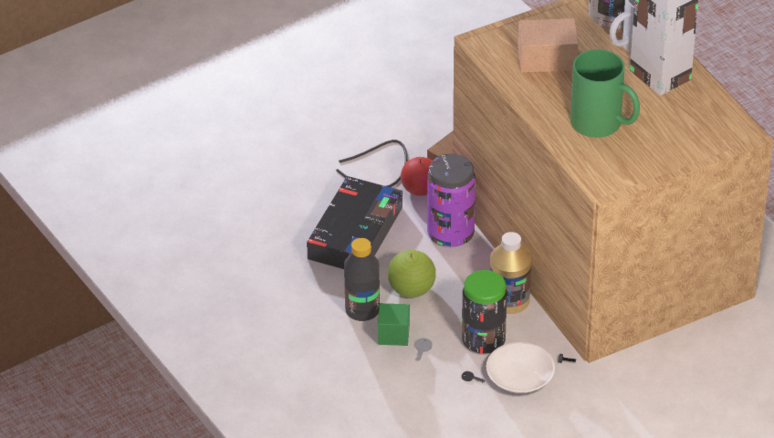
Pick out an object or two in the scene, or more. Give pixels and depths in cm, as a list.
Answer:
- bowl (520, 367): 424.1 cm
- bottle (361, 282): 426.3 cm

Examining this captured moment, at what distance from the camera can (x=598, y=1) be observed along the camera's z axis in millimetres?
4287

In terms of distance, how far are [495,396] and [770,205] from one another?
1.58 m

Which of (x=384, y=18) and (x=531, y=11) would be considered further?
(x=384, y=18)

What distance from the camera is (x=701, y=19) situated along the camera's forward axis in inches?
238.81

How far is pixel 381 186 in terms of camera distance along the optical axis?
449.1 centimetres

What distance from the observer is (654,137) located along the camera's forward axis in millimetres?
4130

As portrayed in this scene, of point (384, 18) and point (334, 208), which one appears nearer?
point (334, 208)

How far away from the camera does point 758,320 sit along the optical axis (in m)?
4.32

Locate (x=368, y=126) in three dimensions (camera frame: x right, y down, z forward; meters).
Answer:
(-0.032, -0.159, 4.663)

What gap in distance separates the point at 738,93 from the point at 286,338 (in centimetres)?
189.0

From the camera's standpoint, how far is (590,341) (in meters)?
4.22

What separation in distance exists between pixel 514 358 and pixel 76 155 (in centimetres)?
87.5

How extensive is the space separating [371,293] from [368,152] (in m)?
0.40

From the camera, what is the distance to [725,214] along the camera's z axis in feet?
13.72

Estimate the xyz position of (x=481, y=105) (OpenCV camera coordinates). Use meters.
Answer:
(0.149, -0.179, 4.291)

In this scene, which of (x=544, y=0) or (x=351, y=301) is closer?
(x=351, y=301)

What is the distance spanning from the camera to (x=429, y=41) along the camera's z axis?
482.7 cm
